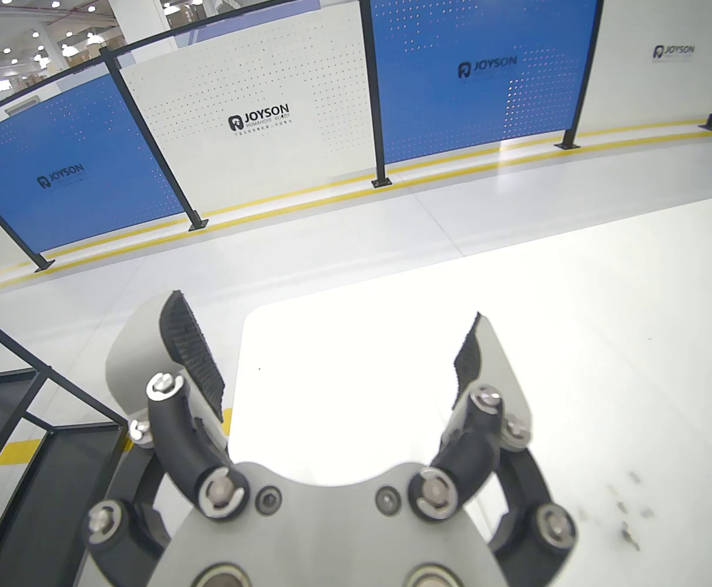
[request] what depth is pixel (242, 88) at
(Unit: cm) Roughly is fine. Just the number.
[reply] 163
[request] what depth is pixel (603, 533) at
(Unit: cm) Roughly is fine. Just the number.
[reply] 19
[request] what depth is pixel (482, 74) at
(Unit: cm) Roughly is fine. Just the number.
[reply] 179
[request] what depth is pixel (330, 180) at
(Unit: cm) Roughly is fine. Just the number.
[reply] 211
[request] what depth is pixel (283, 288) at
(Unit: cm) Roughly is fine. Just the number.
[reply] 145
